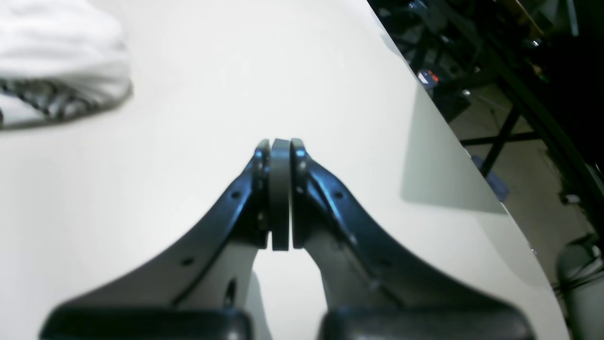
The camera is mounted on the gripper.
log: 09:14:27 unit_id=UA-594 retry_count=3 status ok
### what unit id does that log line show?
UA-594

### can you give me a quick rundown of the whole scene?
a black gripper points out over a mostly bare white tabletop. a bunched white fabric item with a dark patterned part sits at the upper left. past the table's edge on the right it's dark, with black bars and some small cluttered bits.

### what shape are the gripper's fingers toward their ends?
long and tapered, narrowing to the tips

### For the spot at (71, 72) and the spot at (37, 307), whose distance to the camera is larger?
the spot at (71, 72)

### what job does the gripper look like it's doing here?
it may be about to handle the bunched-up fabric on the table, though it isn't holding it yet.

